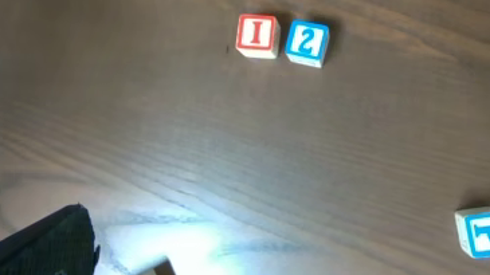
Q: Question for the scene: gripper goes 10 centimeters ahead in its facing direction — is the red-and-white block at column 257, row 44 still beyond it? Reply YES or NO.
A: YES
Q: Left/right offset of the red-and-white block at column 257, row 44 with respect to the end effector? Use cm. Positive means right.
A: -3.6
